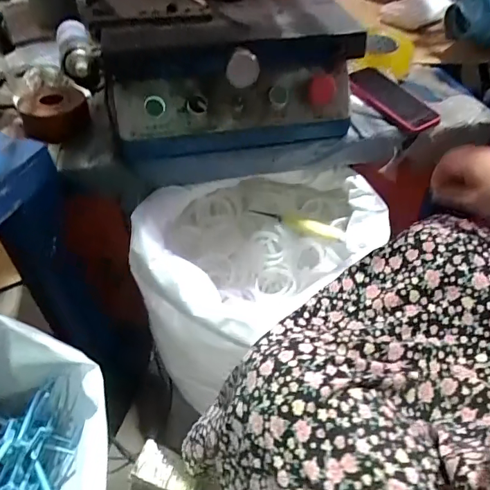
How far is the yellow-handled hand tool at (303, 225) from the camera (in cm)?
74.4
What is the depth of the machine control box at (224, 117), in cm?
64.5
